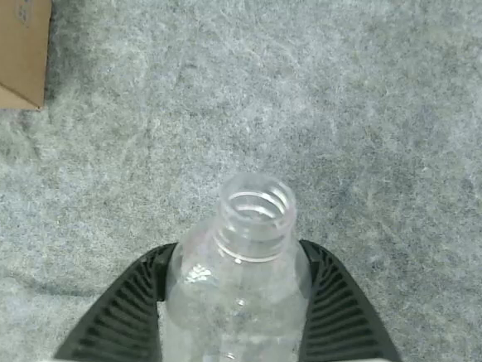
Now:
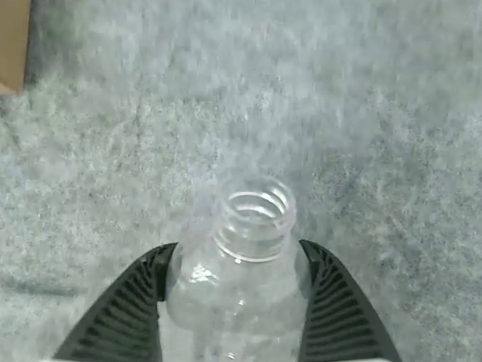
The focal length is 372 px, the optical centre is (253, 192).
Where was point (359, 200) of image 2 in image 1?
[351, 207]
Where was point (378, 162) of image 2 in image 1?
[368, 172]
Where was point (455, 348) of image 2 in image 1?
[440, 343]
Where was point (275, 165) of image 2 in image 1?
[274, 174]
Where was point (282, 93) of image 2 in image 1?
[281, 107]
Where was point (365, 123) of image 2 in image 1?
[357, 135]
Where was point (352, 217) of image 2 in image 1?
[345, 223]
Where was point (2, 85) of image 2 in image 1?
[24, 101]
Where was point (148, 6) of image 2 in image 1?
[157, 27]
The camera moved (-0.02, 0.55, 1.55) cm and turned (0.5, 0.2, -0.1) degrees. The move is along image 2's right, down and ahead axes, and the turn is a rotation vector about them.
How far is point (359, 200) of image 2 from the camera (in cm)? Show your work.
In image 1: (351, 207)
Lens distortion: small
Without the rotation = (351, 207) rotated by (-0.5, -0.2, 0.1) degrees = (350, 210)
Disparity in y = 210 - 200 = 10 px
Pixels from centre = 210 - 192 = 18 px
Depth = (focal length * move down - pixels from centre * move ahead) / disparity = (372 * 0.55 - 18 * 1.55) / 10 = (204.6 - 27.9) / 10 = 176.7 / 10 = 17.7 cm
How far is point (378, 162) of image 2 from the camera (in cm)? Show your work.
In image 1: (368, 172)
Lens distortion: small
Without the rotation = (368, 172) rotated by (-0.5, -0.2, 0.1) degrees = (367, 175)
Disparity in y = 175 - 162 = 13 px
Pixels from centre = 175 - 192 = -17 px
Depth = (focal length * move down - pixels from centre * move ahead) / disparity = (372 * 0.55 - (-17) * 1.55) / 13 = (204.6 - (-26.35)) / 13 = 230.95 / 13 = 17.8 cm
